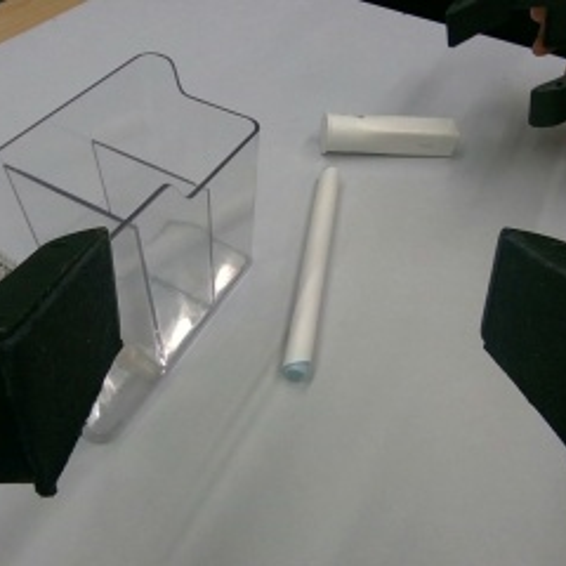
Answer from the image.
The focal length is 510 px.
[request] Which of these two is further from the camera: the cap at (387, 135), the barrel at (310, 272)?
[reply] The cap
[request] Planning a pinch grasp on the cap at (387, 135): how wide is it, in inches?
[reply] 1.0 inches
